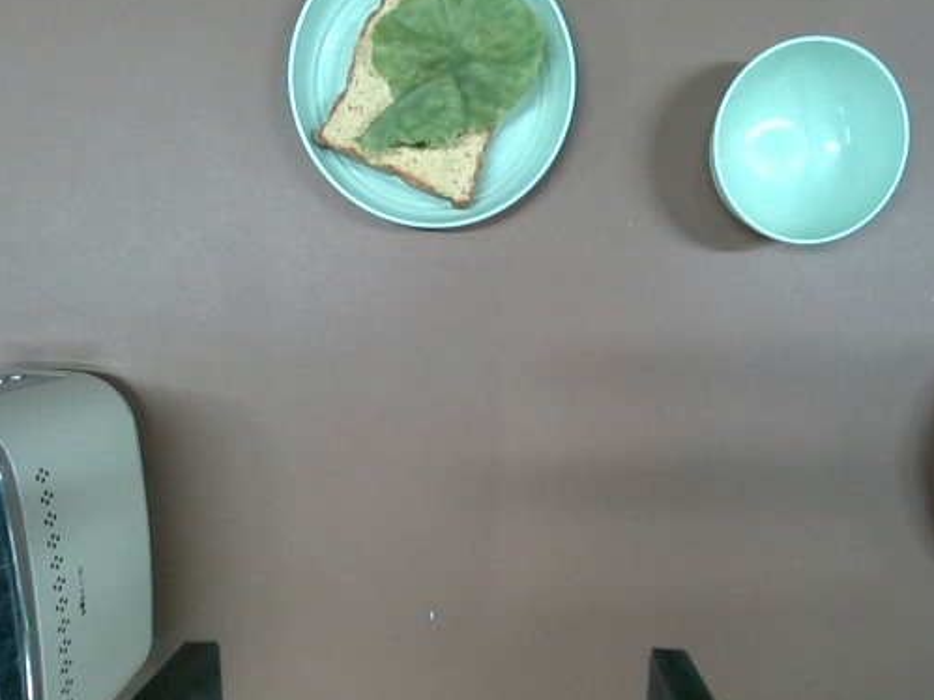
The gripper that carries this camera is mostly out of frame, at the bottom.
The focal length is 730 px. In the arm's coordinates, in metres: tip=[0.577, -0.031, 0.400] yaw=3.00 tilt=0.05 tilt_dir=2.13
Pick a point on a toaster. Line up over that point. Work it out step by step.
Toaster: pixel (10, 554)
Where the gripper would land: (451, 428)
Offset right in the image ≈ -0.240 m
Offset up in the image ≈ -0.038 m
Image right, in the arm's axes = (cos(yaw), sin(yaw)) = (cos(3.00), sin(3.00)) = (-0.990, 0.141)
Image up, in the arm's axes = (-sin(yaw), cos(yaw)) = (-0.141, -0.990)
Move = offset right * image right + offset up * image up = -0.240 * (-0.990, 0.141) + (-0.038) * (-0.141, -0.990) = (0.243, 0.004) m
Goal = tip + move = (0.577, -0.031) + (0.243, 0.004) = (0.820, -0.027) m
Distance to move = sqrt(0.243^2 + 0.004^2) = 0.243 m
Already lined up (within 0.02 m)? 0.243 >= 0.02, so no
